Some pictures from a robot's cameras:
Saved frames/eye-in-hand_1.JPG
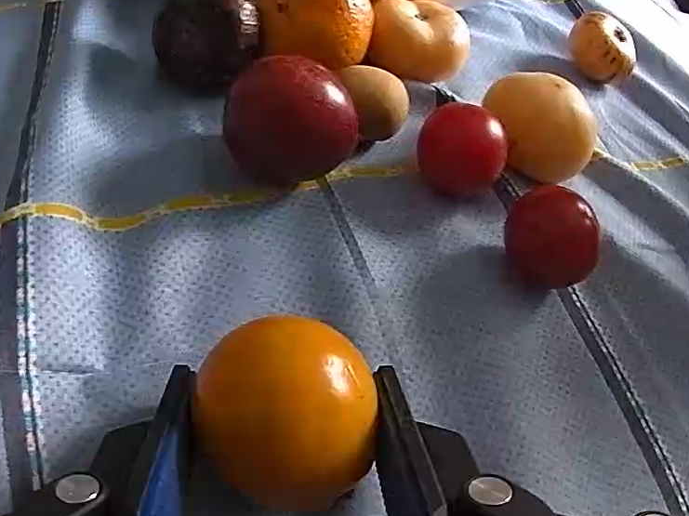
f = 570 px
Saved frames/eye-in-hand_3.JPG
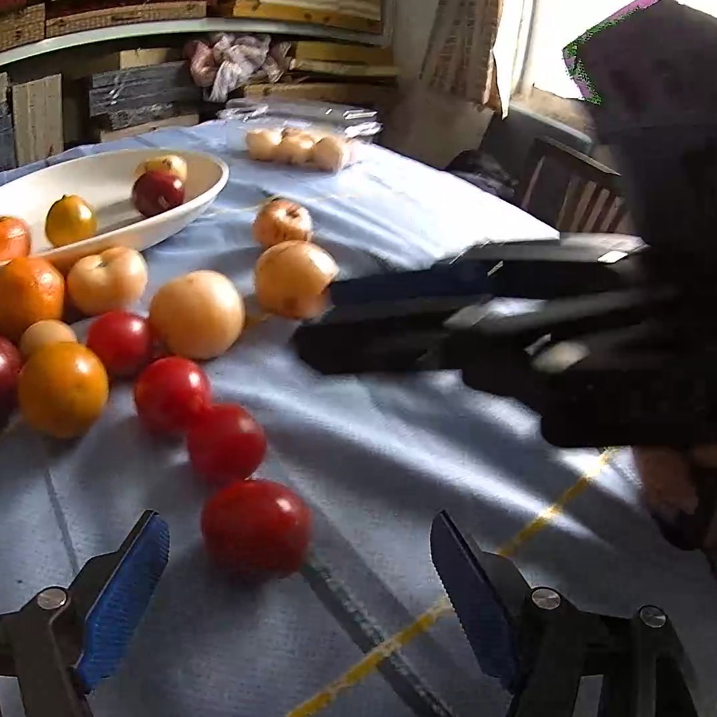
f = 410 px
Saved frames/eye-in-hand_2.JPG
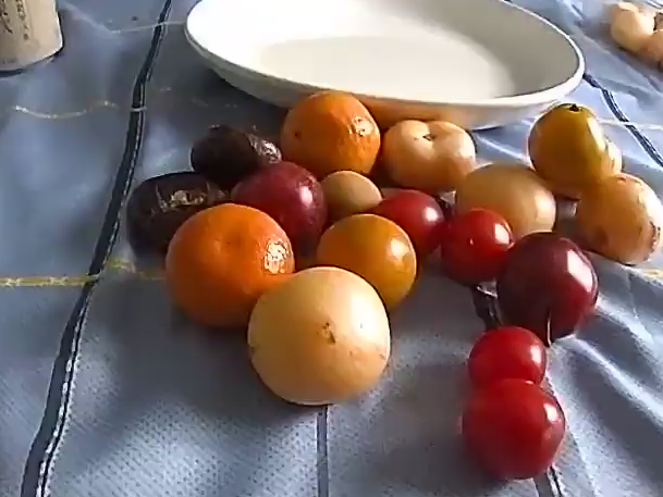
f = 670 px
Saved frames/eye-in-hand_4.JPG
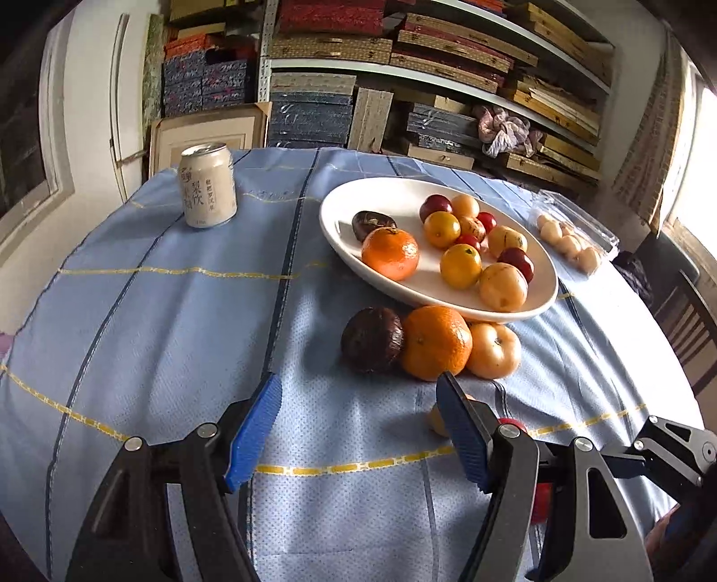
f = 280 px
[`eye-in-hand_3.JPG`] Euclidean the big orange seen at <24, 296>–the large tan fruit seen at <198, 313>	9.0 centimeters
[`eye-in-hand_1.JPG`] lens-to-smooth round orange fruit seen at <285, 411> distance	9.3 centimeters
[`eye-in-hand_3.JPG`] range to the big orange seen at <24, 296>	15.9 centimeters
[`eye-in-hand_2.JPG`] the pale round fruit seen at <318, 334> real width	4.6 centimeters
